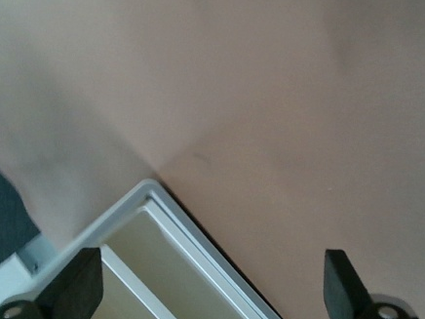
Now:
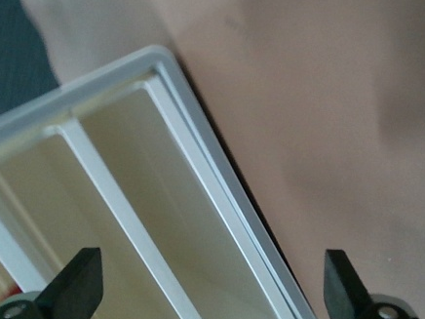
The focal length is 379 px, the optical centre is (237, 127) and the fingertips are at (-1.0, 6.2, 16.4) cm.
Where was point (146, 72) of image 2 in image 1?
[143, 199]
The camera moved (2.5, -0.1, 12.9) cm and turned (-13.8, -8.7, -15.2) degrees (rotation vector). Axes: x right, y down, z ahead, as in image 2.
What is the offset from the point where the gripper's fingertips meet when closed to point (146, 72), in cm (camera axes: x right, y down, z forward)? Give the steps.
Match in image 1: (143, 199)
Lens distortion: small
Corrected for the turn = (143, 199) rotated by (13.8, 8.7, 15.2) degrees = (199, 88)
Parallax in x = 199 - 146 = 53 px
Pixels from centre = 199 - 237 = -38 px
Depth = (focal length · move right - pixels from centre · move ahead) / parallax = (379 · 2.5 - (-38) · 12.9) / 53 = (947.5 - (-490.2)) / 53 = 1437.7 / 53 = 27.1 cm
Right of the camera = (x - centre x) · depth / focal length = (146 - 237) · 27.1 / 379 = -6.5 cm
Down from the camera = (y - centre y) · depth / focal length = (72 - 127) · 27.1 / 379 = -3.9 cm
Offset = (right, down, depth) - fingertips = (-6.5, -3.9, 27.1) - (-1.0, 6.2, 16.4) = (-5.5, -10.1, 10.7) cm
Is that point where the fingertips would close? no
